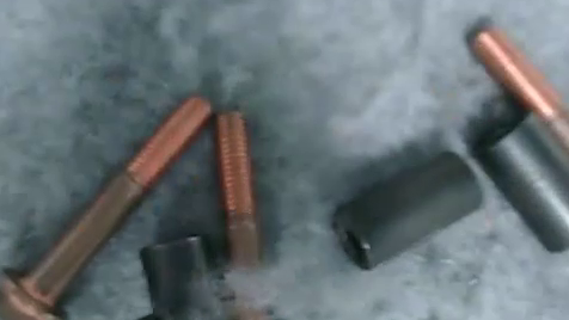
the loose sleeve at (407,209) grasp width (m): 0.02
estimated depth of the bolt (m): 0.14
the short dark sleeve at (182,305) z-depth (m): 0.13
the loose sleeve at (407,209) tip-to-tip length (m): 0.04
